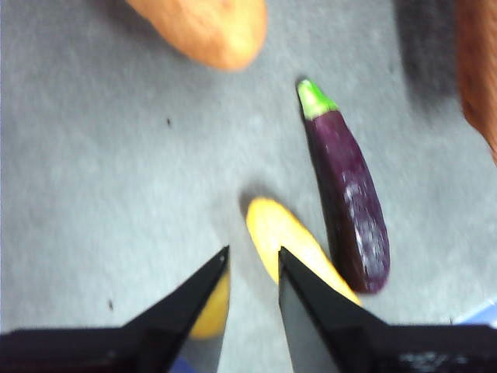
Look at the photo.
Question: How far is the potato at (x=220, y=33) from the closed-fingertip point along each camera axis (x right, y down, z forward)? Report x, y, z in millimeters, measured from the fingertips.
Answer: (-18, -110, 57)

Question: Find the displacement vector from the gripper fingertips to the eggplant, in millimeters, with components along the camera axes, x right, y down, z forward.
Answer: (73, 4, 120)

